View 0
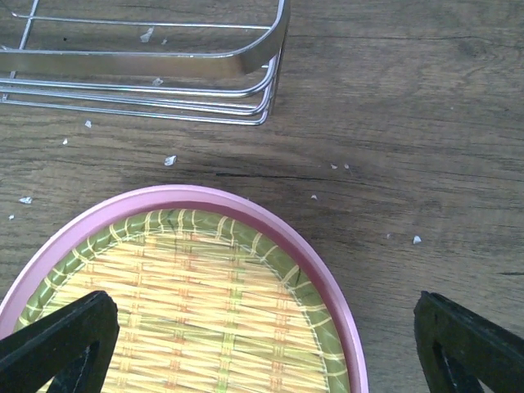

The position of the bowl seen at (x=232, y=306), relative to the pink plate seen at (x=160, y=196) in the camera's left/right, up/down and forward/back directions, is 1.6 inches right, 2.3 inches down and 0.5 inches back.
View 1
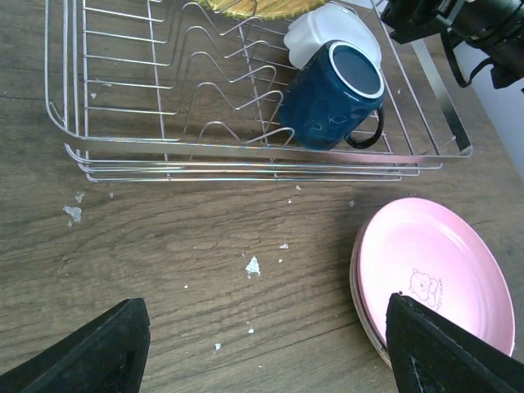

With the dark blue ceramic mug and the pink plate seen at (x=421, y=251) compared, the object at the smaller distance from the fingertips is the dark blue ceramic mug.
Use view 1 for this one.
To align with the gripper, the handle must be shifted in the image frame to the left.
